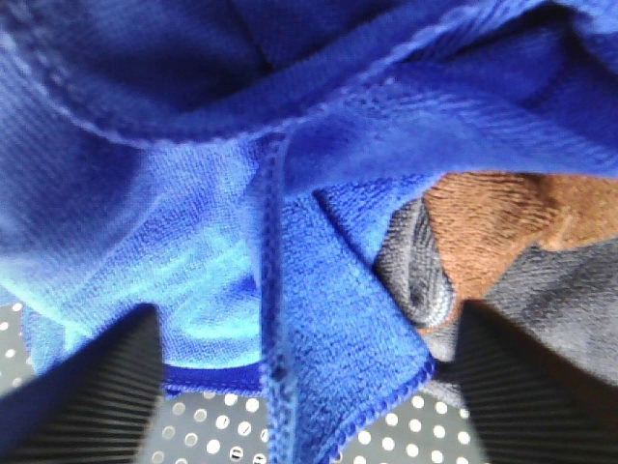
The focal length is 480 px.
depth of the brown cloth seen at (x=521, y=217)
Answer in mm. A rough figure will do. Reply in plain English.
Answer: The camera is separated from the brown cloth seen at (x=521, y=217) by 130 millimetres.
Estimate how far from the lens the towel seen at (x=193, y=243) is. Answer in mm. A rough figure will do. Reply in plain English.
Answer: In camera coordinates, the towel seen at (x=193, y=243) has a depth of 158 millimetres.
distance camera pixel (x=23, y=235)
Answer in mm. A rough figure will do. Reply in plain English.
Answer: The camera's distance to pixel (x=23, y=235) comes out to 101 millimetres.
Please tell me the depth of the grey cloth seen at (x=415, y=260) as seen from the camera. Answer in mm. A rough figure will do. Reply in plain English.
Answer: From the lens, the grey cloth seen at (x=415, y=260) is about 152 millimetres away.
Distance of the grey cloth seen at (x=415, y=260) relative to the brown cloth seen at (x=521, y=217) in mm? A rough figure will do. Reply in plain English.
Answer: From the brown cloth seen at (x=521, y=217) to the grey cloth seen at (x=415, y=260) it is 35 millimetres.
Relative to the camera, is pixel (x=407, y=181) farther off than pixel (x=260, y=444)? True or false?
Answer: False.
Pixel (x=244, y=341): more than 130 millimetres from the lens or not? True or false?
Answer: True.
